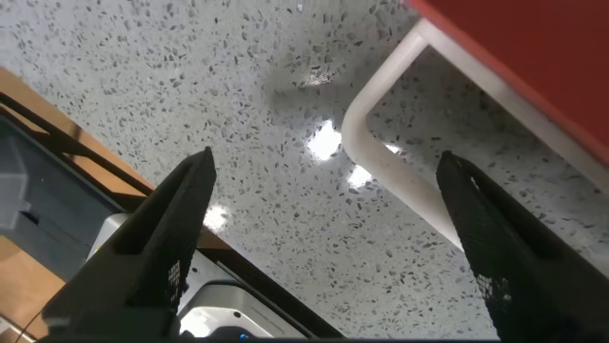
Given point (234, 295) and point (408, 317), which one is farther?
point (234, 295)

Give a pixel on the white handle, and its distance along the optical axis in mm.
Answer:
[400, 163], 132 mm

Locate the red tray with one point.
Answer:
(533, 57)

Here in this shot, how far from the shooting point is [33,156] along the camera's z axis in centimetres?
27.4

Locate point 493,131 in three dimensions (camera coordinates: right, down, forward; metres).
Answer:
(0.081, -0.018, 0.131)

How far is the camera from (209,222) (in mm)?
209

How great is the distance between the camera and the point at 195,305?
31.3 cm

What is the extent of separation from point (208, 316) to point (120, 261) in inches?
10.66

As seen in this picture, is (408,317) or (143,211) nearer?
(143,211)

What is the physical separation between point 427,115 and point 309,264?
0.379 feet

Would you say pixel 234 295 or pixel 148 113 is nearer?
pixel 148 113

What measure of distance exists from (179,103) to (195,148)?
27 mm

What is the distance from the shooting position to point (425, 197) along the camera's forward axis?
13.1cm

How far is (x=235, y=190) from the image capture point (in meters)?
0.189

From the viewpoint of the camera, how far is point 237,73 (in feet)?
0.507

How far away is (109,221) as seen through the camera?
27.8 cm

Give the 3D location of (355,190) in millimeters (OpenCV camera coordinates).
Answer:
(28, 8, 164)

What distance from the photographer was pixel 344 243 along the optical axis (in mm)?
182

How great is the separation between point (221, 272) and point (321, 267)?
0.145 metres
